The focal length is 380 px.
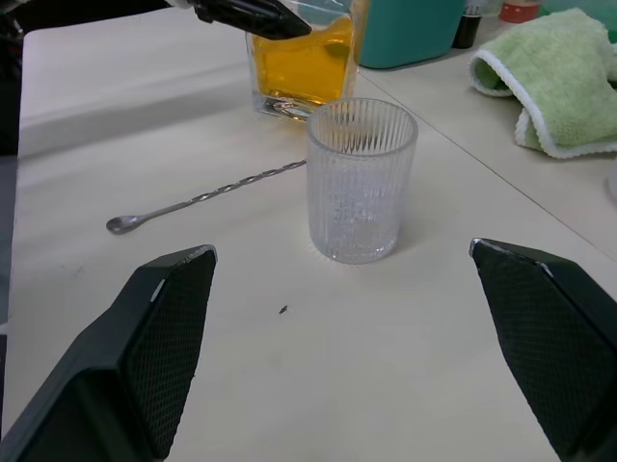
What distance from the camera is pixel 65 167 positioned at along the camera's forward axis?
351 millimetres

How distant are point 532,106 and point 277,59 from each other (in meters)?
0.233

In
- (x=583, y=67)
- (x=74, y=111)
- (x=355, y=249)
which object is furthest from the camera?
(x=74, y=111)

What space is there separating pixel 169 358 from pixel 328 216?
0.608ft

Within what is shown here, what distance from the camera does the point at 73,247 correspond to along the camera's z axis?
283 millimetres

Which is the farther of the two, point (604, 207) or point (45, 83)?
point (45, 83)

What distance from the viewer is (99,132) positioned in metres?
0.393

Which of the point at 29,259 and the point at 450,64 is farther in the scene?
the point at 450,64

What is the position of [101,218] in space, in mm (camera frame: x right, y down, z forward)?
(-165, -7, 304)

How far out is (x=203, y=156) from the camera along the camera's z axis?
36.1 cm

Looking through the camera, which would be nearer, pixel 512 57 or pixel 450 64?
pixel 512 57

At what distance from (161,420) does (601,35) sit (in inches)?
18.29

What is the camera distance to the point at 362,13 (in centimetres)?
30.1

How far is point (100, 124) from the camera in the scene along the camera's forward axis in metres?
0.404

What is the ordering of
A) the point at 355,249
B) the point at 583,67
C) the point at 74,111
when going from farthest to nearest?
the point at 74,111 > the point at 583,67 > the point at 355,249

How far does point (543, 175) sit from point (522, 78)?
0.097m

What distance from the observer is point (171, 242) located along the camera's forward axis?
0.936ft

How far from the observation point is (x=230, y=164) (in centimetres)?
35.2

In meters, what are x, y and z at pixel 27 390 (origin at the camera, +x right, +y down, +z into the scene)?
(-0.156, 0.091, 0.210)

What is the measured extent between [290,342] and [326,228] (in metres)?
0.078

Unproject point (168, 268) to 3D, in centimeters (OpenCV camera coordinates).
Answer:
(-2.8, 0.8, 7.6)

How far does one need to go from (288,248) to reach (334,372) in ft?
0.322

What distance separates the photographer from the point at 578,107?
0.325m
